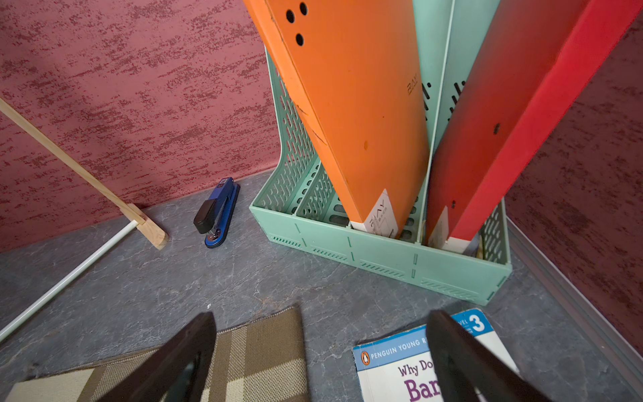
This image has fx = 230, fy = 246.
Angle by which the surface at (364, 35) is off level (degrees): 77°
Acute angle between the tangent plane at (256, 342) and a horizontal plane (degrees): 1°
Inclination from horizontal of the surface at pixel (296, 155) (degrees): 89°
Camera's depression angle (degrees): 46°
